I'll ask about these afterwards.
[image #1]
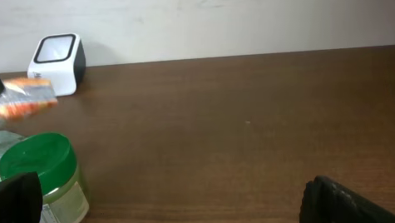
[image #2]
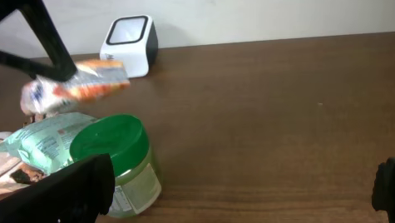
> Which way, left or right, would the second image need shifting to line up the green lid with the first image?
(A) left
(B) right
(A) left
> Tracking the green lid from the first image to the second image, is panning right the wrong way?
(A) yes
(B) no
(B) no
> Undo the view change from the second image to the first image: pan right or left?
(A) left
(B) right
(A) left
